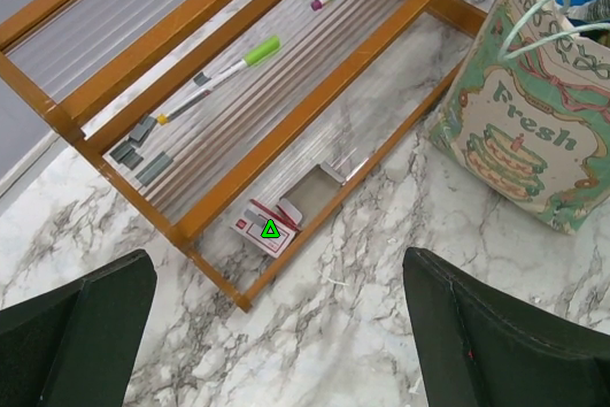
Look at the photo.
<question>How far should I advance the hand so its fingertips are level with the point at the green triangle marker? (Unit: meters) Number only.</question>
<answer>0.224</answer>
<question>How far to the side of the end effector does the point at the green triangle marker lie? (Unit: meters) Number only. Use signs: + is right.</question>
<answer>-0.023</answer>
